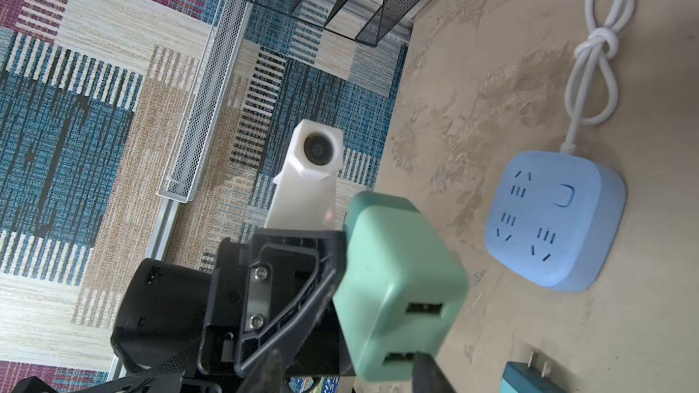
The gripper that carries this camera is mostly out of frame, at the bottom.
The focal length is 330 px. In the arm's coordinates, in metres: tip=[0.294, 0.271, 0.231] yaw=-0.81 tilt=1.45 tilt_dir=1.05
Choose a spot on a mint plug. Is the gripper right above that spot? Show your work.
Mint plug: at (394, 289)
Where the gripper would land: (365, 375)
Offset right in the picture ≈ 0.026 m
Offset up in the picture ≈ 0.013 m
Picture right, in the arm's axes = (cos(yaw), sin(yaw)) = (cos(-0.81), sin(-0.81)) = (0.689, -0.724)
Picture up, in the arm's axes = (-sin(yaw), cos(yaw)) = (0.724, 0.689)
Move = offset right × picture right + offset up × picture up = 0.026 × (0.689, -0.724) + 0.013 × (0.724, 0.689) = (0.027, -0.010) m
Target = tip + move = (0.294, 0.271) + (0.027, -0.010) = (0.321, 0.261) m
Distance to move = √(0.027² + (-0.010)²) = 0.029 m
Lined up (within 0.02 m)? 0.029 ≥ 0.02, so no
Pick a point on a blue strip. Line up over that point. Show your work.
Blue strip: at (553, 223)
Where the gripper would land: (365, 375)
Offset right in the picture ≈ -0.028 m, after correcting for the viewing angle (in raw pixels, the point is right of the landing spot)
Offset up in the picture ≈ 0.133 m
Picture right, in the arm's axes = (cos(yaw), sin(yaw)) = (cos(-0.81), sin(-0.81)) = (0.689, -0.724)
Picture up, in the arm's axes = (-sin(yaw), cos(yaw)) = (0.724, 0.689)
Move = offset right × picture right + offset up × picture up = -0.028 × (0.689, -0.724) + 0.133 × (0.724, 0.689) = (0.077, 0.112) m
Target = tip + move = (0.294, 0.271) + (0.077, 0.112) = (0.371, 0.383) m
Distance to move = √(0.077² + 0.112²) = 0.136 m
Lined up already (within 0.02 m)? 0.136 ≥ 0.02, so no
